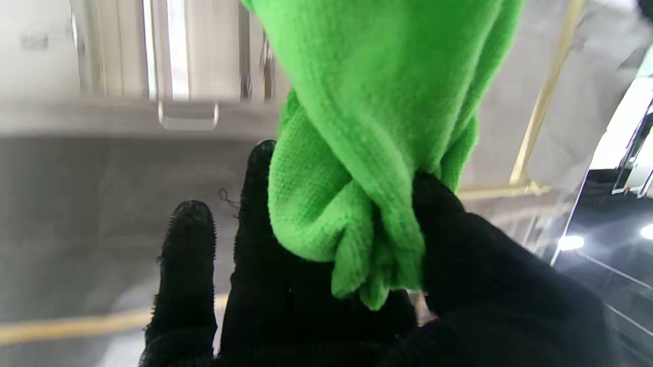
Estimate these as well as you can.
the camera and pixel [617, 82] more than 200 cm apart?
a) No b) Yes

a

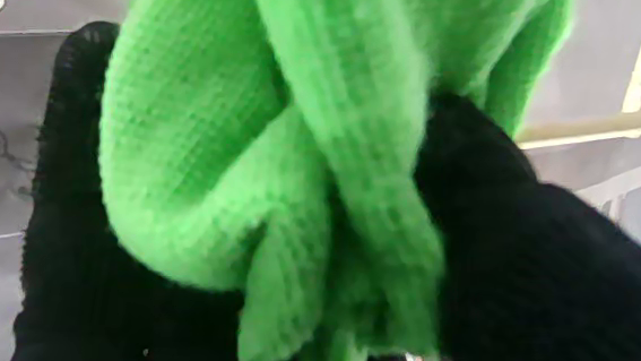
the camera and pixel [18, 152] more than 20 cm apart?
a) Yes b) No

a

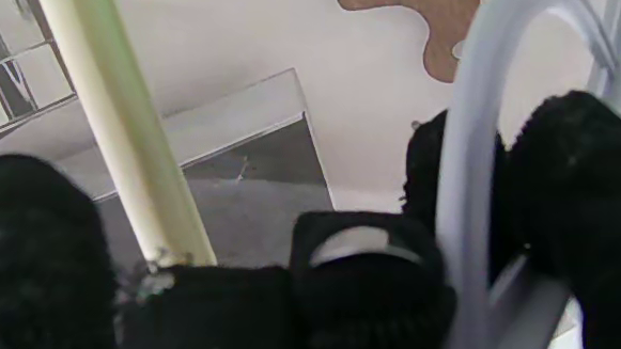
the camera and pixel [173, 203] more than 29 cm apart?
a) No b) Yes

a

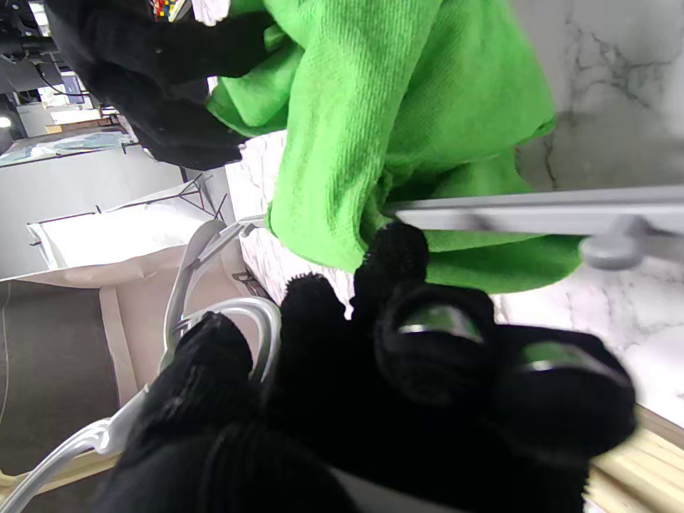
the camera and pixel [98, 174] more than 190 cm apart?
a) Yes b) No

a

